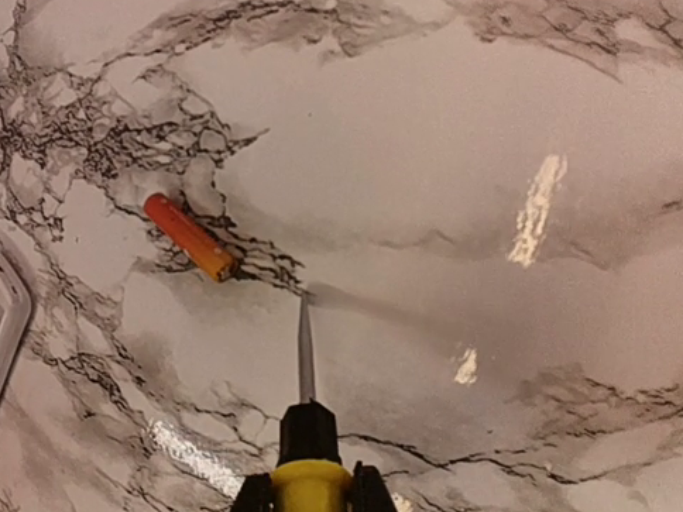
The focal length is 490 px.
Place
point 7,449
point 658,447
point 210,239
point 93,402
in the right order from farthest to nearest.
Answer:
point 7,449
point 93,402
point 210,239
point 658,447

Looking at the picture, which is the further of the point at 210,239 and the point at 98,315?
the point at 98,315

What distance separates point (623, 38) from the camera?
12.7 centimetres

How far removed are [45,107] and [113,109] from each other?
5.5cm

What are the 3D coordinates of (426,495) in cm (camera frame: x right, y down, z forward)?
(2.7, 7.3, 13.6)

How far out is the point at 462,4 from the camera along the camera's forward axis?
0.145 m

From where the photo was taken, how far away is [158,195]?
0.550 ft

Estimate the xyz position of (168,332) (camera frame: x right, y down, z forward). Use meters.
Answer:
(-0.063, 0.028, 0.171)

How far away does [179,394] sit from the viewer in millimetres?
167

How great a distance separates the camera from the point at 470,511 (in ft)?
0.433

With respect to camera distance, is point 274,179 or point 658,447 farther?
point 274,179

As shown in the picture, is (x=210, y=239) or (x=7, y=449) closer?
(x=210, y=239)

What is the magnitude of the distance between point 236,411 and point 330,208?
0.249ft

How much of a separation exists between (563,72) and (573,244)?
0.174 feet

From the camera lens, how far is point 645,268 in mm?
122

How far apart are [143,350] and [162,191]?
0.062m

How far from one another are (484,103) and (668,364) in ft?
0.313

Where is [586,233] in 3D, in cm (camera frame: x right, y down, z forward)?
(7.1, -0.6, 12.9)

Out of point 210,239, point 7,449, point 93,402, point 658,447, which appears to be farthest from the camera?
point 7,449

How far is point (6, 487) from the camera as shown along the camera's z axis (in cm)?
20.1

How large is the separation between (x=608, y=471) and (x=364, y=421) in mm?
77

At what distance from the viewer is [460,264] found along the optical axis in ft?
0.459

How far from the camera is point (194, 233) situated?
0.160 meters
